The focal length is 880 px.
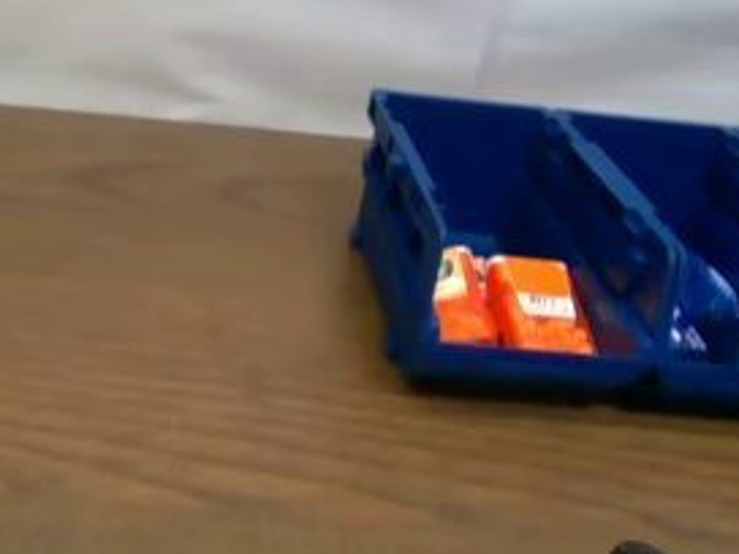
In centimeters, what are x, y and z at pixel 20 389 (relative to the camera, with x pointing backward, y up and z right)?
(-33.8, -4.6, -14.0)

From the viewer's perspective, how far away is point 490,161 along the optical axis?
1.652 ft

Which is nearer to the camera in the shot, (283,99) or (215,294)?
(215,294)

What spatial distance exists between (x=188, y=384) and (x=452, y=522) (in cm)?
11.6

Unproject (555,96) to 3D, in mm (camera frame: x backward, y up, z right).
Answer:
(-625, 119, 117)

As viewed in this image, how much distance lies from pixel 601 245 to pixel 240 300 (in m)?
0.164

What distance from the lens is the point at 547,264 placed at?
1.418 feet

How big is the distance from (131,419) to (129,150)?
0.805 feet

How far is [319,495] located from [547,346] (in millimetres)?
127

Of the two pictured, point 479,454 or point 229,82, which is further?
point 229,82

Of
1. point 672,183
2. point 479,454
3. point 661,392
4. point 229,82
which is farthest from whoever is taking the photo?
point 229,82

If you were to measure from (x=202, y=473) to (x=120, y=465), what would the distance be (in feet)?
0.101

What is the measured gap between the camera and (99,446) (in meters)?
0.323

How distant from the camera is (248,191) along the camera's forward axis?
1.727 ft

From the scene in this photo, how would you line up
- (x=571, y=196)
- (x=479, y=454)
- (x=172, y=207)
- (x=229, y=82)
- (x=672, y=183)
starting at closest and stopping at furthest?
(x=479, y=454) < (x=571, y=196) < (x=172, y=207) < (x=672, y=183) < (x=229, y=82)

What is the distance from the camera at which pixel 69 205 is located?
0.465 m

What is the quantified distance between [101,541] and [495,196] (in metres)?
0.307

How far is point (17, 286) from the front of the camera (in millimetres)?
394

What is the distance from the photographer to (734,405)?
434 millimetres

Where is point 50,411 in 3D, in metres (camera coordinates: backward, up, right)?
(-0.332, -0.054, -0.125)

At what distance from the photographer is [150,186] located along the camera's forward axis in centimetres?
50.4

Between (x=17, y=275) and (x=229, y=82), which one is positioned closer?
(x=17, y=275)

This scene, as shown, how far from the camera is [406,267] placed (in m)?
0.402
